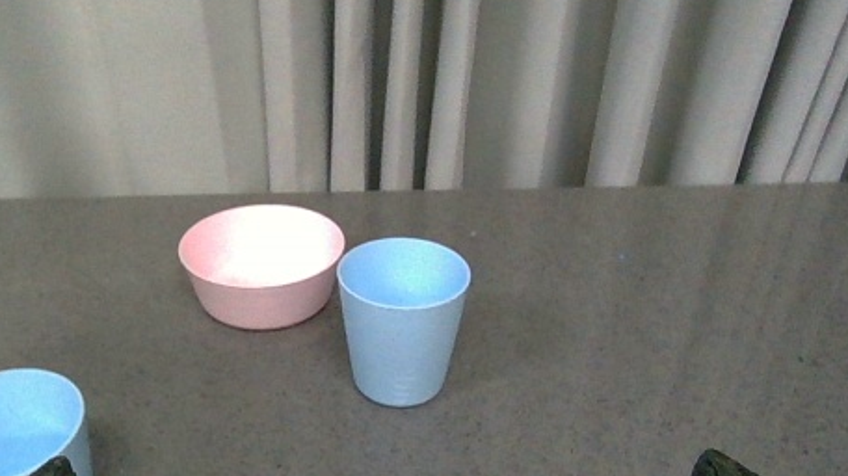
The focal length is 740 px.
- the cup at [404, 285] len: 10.3 cm.
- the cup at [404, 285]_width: 6.4 cm.
